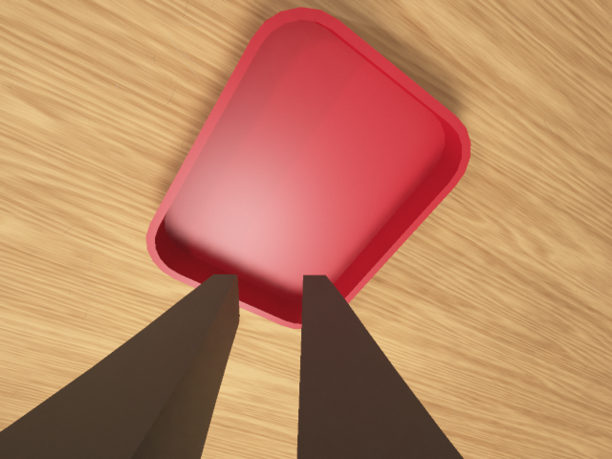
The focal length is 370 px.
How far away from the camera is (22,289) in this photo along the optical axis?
24.7 cm

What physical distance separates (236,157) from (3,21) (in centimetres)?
12.2

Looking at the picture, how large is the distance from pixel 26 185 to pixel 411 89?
21.7 centimetres

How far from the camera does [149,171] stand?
21.4 cm

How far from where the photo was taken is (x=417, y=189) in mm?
229

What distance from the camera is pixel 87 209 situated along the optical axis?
0.731ft

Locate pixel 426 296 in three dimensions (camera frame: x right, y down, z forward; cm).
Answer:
(9.1, 5.1, 28.1)

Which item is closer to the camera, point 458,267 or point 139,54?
point 139,54

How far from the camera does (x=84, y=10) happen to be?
17.4cm

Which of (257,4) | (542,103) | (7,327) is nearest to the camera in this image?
(257,4)

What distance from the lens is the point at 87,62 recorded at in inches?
7.25

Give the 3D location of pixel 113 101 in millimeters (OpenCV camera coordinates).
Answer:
(-101, -67, 194)

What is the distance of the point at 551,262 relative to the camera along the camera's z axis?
0.900 ft

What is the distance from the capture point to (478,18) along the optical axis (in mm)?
189

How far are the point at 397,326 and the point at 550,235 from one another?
12.7 centimetres

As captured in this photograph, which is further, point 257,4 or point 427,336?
point 427,336

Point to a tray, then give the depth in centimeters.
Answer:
(307, 168), 21.9 centimeters
